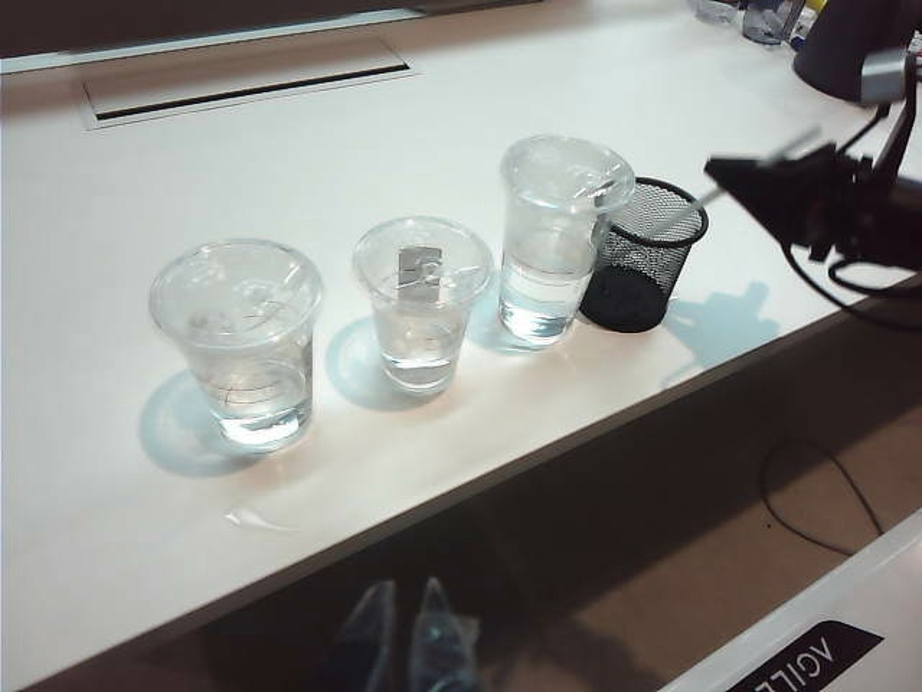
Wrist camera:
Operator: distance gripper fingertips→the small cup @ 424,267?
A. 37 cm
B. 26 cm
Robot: A
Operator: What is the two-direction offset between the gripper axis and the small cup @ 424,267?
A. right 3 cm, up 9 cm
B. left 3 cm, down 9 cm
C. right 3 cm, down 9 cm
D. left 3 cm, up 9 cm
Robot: B
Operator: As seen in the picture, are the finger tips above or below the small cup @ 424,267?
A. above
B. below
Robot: B
